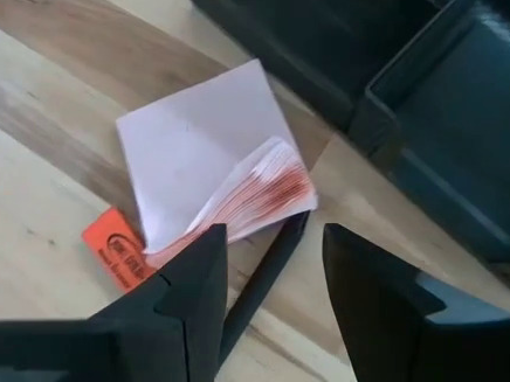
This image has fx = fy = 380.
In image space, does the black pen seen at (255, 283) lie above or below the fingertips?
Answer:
Below
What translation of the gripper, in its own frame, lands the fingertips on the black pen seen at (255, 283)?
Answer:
Left 0.6 cm, down 4.5 cm and forward 3.8 cm
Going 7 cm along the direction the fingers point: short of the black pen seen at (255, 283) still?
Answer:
Nope
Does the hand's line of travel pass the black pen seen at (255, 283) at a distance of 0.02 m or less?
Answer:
Nope
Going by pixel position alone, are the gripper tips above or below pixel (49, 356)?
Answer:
Above
